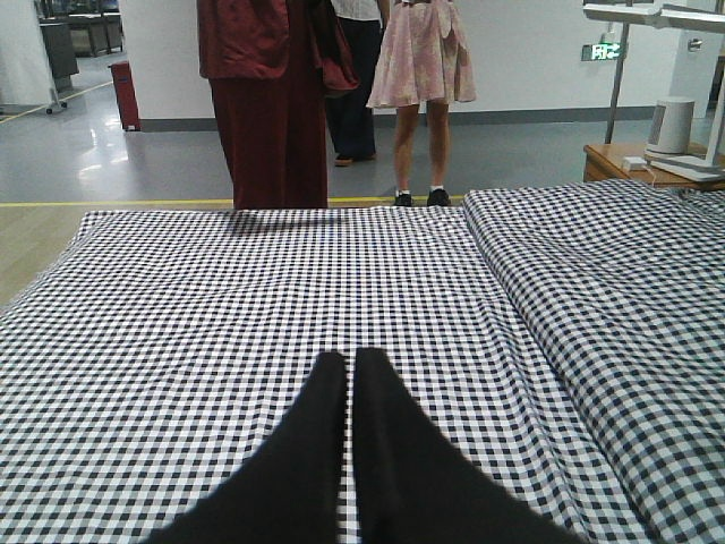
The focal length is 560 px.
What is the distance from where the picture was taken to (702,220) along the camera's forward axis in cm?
114.2

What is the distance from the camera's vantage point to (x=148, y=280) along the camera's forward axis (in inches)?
46.39

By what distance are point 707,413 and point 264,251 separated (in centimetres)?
90.8

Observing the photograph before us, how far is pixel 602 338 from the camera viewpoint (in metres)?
0.81

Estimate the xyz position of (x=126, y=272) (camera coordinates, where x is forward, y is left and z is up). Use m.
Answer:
(1.217, 0.479, -0.051)

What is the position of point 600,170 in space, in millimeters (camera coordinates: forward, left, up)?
(1946, -868, 269)

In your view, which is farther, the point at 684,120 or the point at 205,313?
the point at 684,120

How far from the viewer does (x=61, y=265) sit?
125.3 centimetres

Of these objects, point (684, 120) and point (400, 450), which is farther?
point (684, 120)

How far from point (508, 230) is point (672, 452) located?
0.67m

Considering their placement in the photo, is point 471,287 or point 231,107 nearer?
point 471,287

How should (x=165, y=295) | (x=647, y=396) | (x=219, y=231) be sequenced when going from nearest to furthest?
(x=647, y=396) < (x=165, y=295) < (x=219, y=231)

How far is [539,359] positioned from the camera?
87.7 cm

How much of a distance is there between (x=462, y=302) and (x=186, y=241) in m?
0.69

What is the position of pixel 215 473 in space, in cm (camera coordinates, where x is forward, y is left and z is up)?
(68.6, 16.1, -27.2)

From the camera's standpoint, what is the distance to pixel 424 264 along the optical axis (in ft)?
3.94

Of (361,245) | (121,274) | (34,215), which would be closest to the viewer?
(121,274)

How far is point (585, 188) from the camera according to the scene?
1375 mm

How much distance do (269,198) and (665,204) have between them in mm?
1082

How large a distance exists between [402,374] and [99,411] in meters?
0.44

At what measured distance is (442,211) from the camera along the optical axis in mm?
1484

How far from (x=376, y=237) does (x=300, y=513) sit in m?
1.27

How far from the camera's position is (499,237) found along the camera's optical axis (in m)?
1.20
